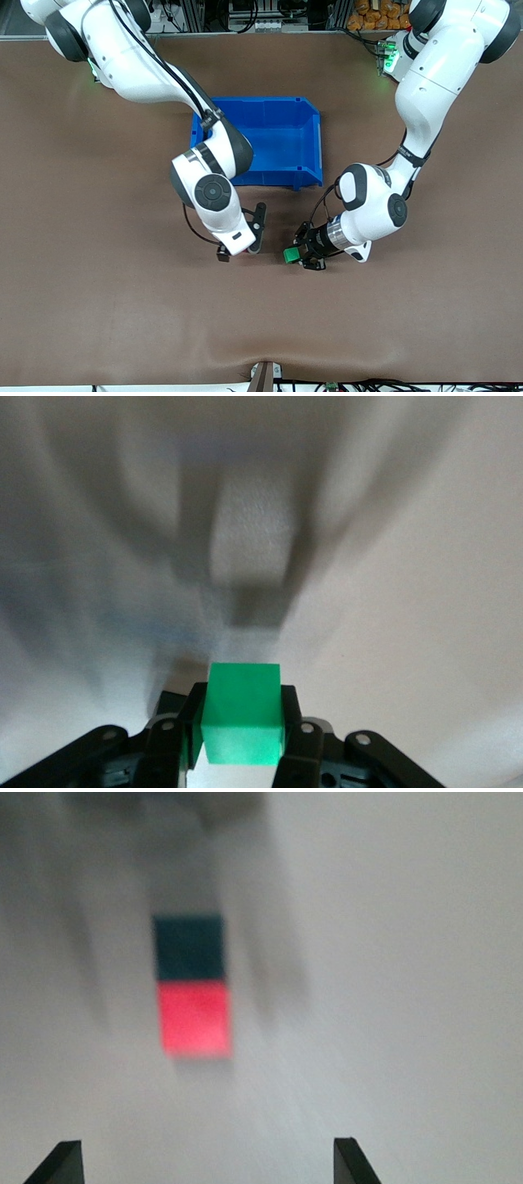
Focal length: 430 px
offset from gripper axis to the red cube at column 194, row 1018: 0.009m to the left and 0.041m up.
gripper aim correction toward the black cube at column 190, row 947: 0.014m to the left and 0.075m up.
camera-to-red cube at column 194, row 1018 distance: 0.206m.
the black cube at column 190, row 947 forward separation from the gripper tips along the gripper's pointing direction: 0.085m.
